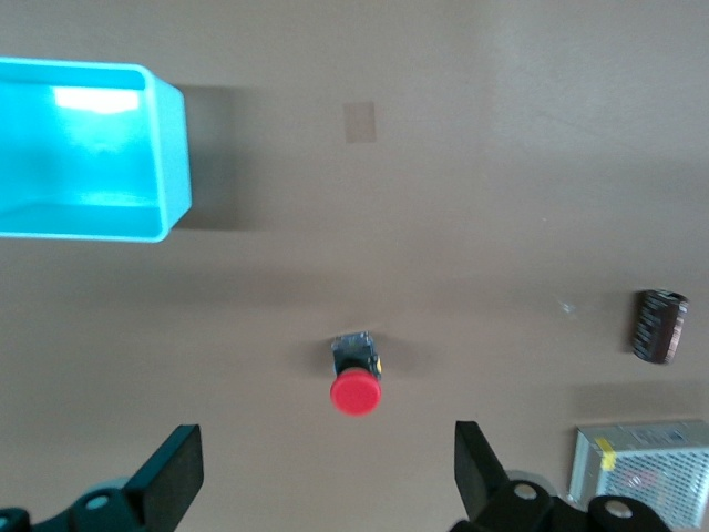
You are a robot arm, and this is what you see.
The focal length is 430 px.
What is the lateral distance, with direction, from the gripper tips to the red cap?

9 mm to the right or so.

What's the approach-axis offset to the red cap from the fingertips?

It's 155 mm.

